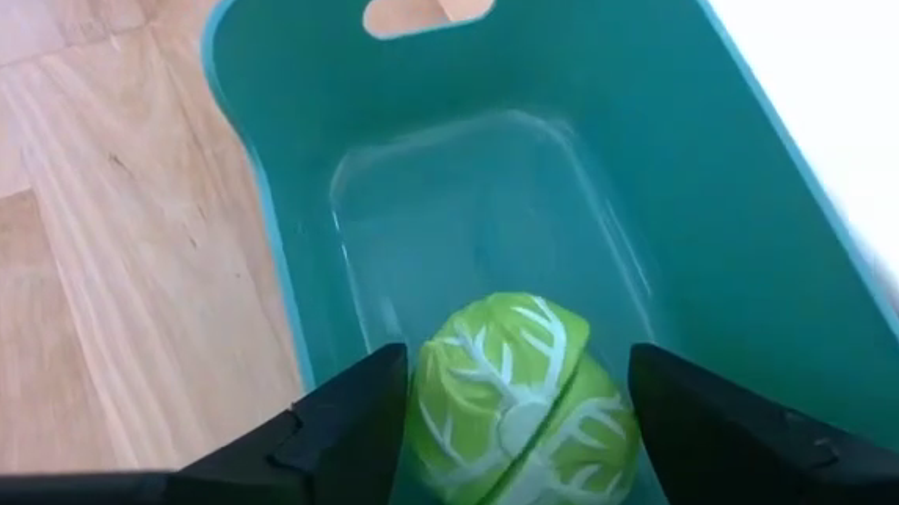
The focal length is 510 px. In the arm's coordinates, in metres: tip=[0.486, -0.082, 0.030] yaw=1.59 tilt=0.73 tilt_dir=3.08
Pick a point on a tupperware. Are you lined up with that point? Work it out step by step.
Tupperware: pixel (755, 199)
Where the gripper would land if lowered vertically: (523, 371)
Gap right in the picture ≈ 0.048 m
Gap up in the picture ≈ 0.033 m
Picture right, in the arm's axes = (cos(yaw), sin(yaw)) = (cos(1.59), sin(1.59)) = (-0.019, 1.000)
Picture up, in the arm's axes = (-sin(yaw), cos(yaw)) = (-1.000, -0.019)
Move = gap right × picture right + gap up × picture up = 0.048 × (-0.019, 1.000) + 0.033 × (-1.000, -0.019) = (-0.034, 0.047) m
Target = tip + move = (0.486, -0.082) + (-0.034, 0.047) = (0.452, -0.035) m
Distance to move = √((-0.034)² + 0.047²) = 0.058 m
Lined up (within 0.02 m)? 0.058 ≥ 0.02, so no
